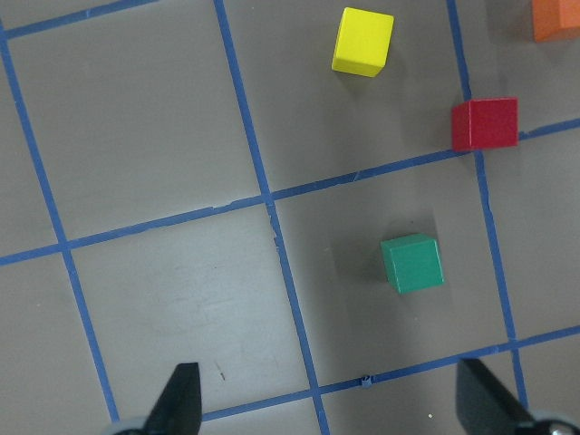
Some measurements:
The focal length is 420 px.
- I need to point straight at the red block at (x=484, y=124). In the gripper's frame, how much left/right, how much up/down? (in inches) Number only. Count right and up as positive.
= (7.0, 4.8)
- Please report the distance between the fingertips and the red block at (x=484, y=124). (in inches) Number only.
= 13.9
